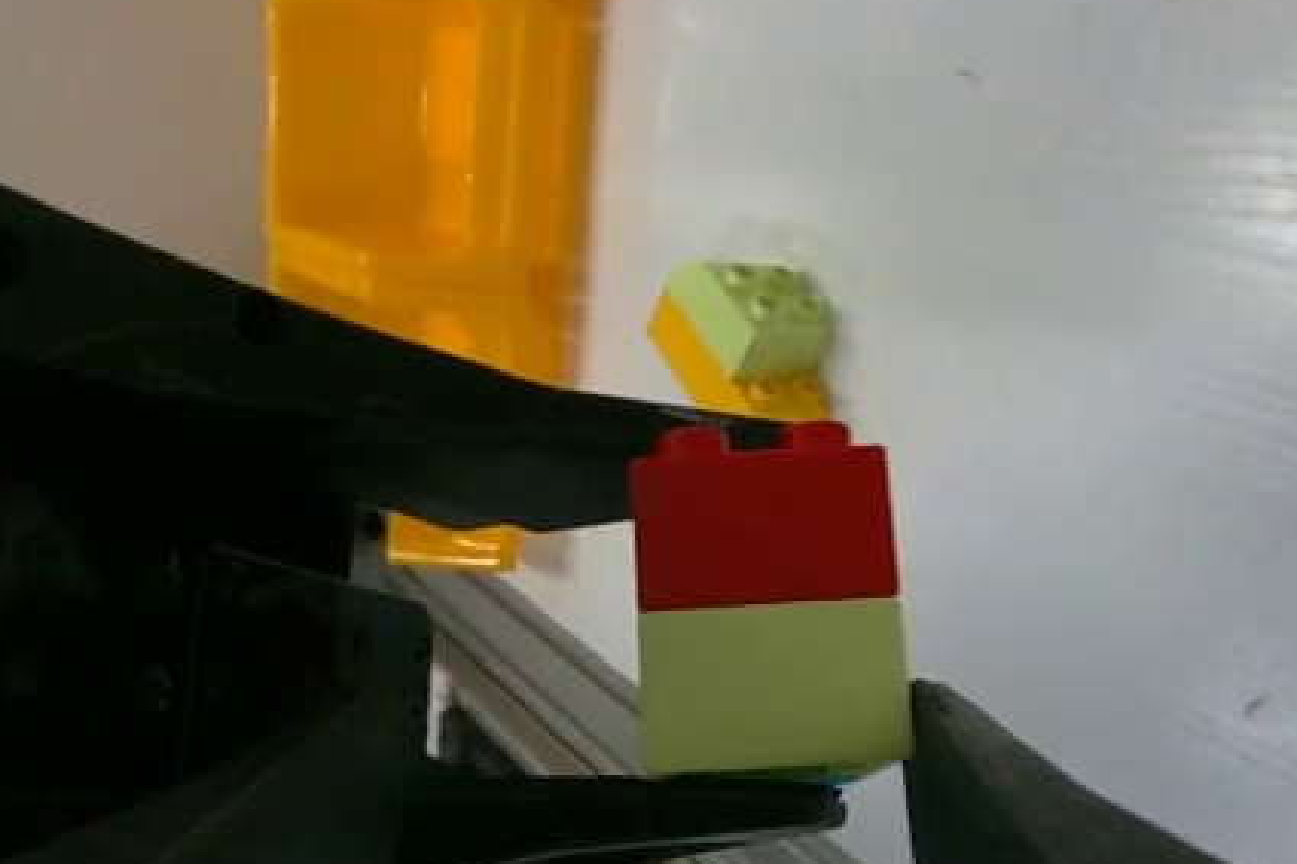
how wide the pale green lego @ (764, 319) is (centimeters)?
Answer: Best guess: 4.4 centimeters.
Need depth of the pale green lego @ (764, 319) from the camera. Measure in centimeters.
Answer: Its depth is about 36.2 centimeters.
